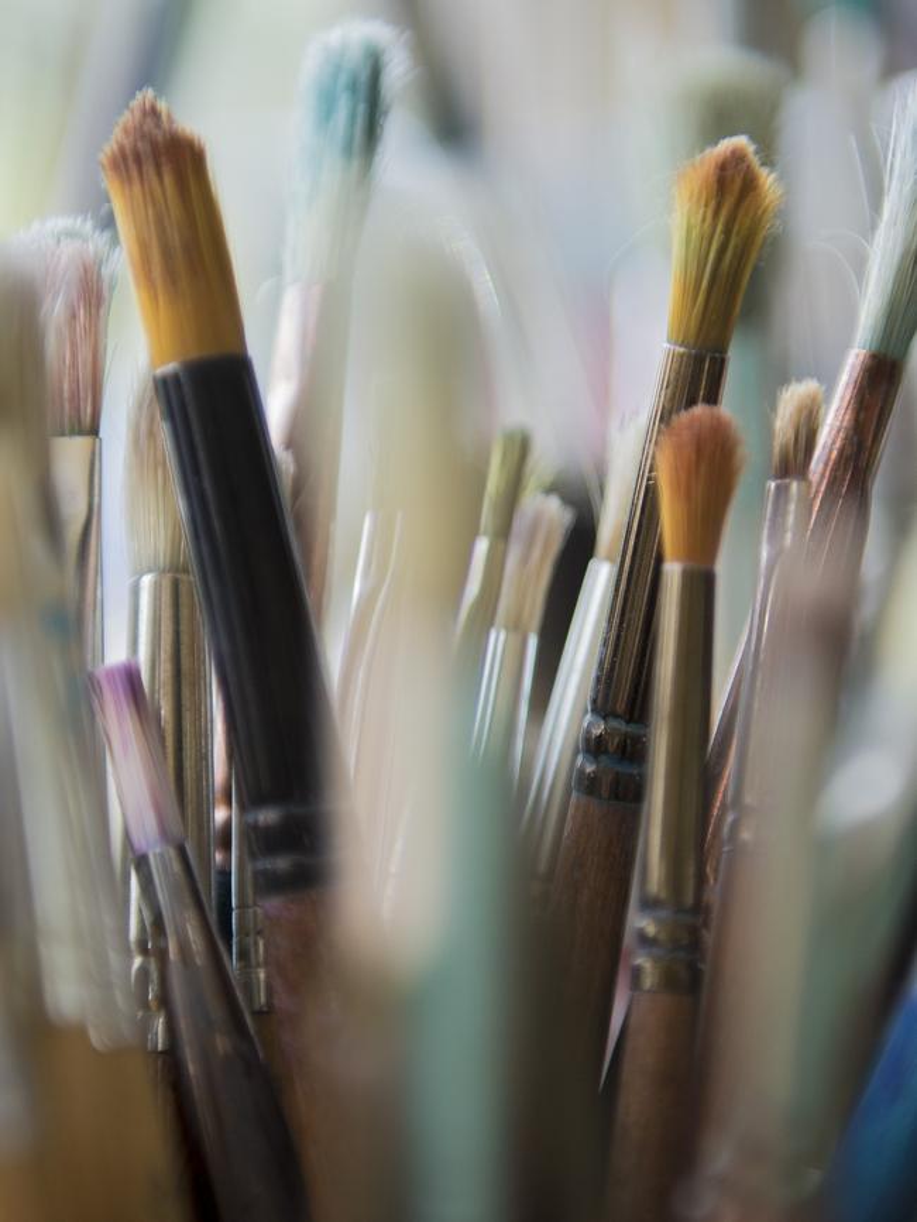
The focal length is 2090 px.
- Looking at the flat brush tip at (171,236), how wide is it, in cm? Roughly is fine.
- Approximately 1 cm.
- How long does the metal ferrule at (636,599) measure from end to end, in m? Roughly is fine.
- Approximately 0.05 m.
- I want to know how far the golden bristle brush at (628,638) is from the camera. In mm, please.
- Approximately 240 mm.
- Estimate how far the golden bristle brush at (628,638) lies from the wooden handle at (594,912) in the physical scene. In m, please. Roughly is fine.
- Approximately 0.03 m.
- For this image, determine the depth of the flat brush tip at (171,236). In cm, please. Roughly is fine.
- Approximately 21 cm.
